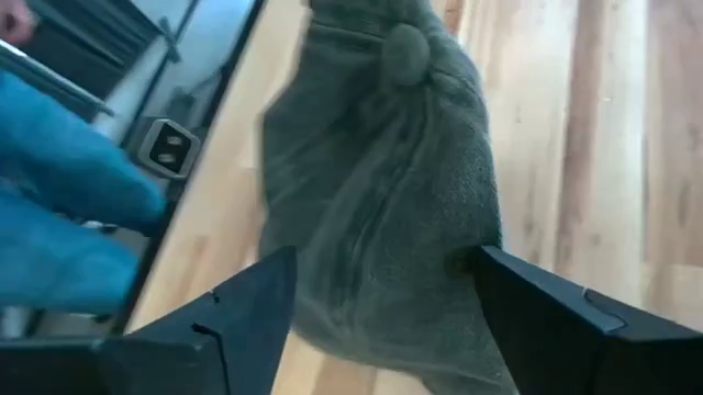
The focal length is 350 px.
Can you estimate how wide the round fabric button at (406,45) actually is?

1.5 centimeters

